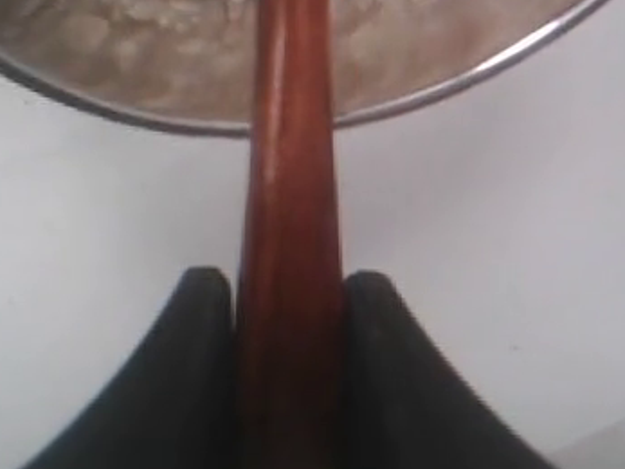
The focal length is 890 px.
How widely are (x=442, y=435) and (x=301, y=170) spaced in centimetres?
3.4

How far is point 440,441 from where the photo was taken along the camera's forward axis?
86 mm

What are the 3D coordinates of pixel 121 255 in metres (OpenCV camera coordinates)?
(-0.054, 0.006, 0.250)

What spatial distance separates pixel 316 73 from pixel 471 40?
0.053 m

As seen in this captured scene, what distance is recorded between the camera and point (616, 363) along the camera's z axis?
1.389 ft

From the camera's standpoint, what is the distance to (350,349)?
11.0cm

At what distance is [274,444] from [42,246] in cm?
14.3

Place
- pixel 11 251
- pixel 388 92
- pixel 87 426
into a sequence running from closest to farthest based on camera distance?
pixel 87 426
pixel 388 92
pixel 11 251

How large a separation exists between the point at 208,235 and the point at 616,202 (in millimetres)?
161

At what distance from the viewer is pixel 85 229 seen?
238 mm

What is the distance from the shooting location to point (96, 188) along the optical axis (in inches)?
9.03

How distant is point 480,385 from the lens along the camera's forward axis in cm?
38.8

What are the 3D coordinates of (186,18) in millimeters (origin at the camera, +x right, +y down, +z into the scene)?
(-20, -35, 140)

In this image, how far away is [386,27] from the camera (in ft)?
0.498

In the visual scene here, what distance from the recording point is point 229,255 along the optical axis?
0.269 metres

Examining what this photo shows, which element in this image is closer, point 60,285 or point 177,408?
point 177,408

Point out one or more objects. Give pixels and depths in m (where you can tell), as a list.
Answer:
- dark reddish-brown wooden spoon [290, 91]: 0.102 m
- steel bowl [58, 44]

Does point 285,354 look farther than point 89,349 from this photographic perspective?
No
